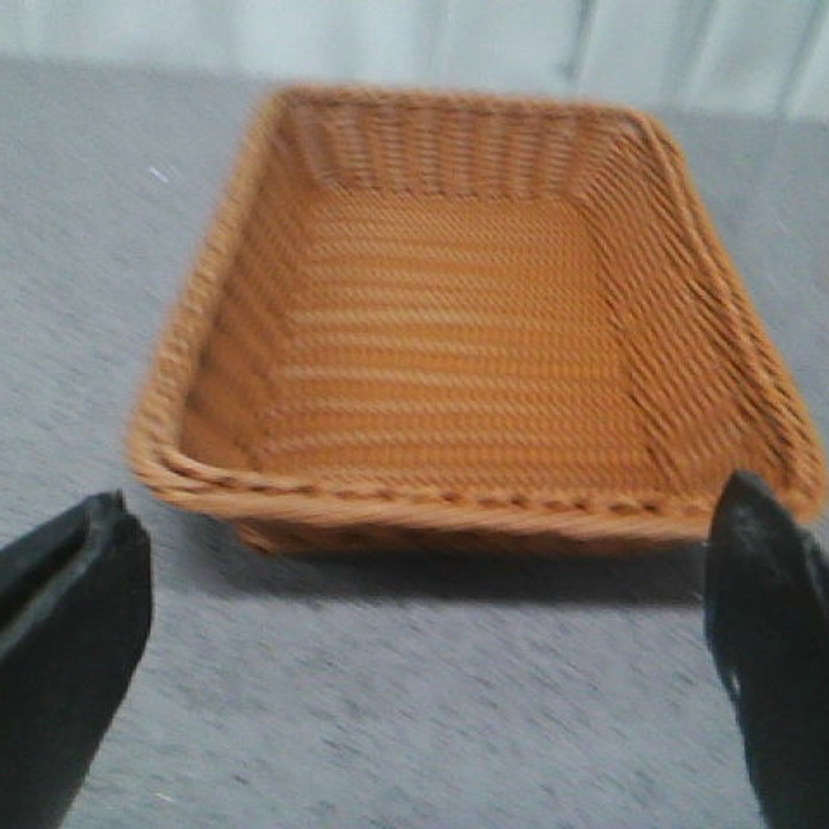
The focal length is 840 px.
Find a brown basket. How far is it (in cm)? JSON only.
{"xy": [463, 327], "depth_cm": 43.5}
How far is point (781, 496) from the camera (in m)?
0.291
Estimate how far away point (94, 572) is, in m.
0.086
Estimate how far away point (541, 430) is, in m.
0.383
